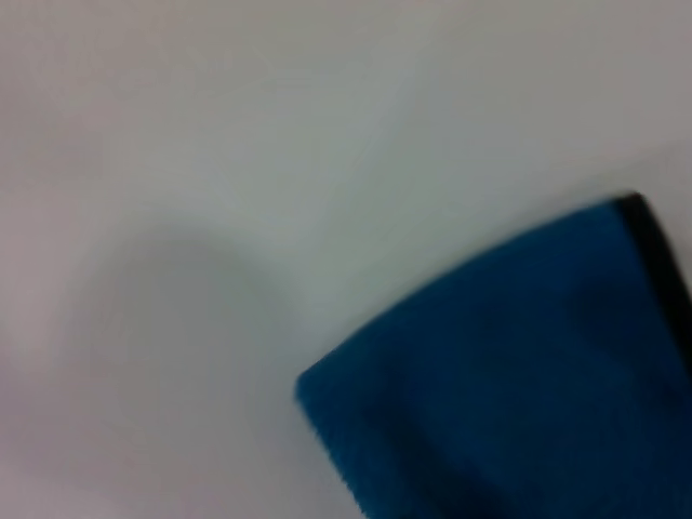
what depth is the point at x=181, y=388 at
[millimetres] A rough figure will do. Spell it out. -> two hundred fifty-six millimetres
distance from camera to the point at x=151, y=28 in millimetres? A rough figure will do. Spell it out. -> two hundred forty-one millimetres
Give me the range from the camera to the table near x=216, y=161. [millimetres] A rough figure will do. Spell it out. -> two hundred forty-two millimetres
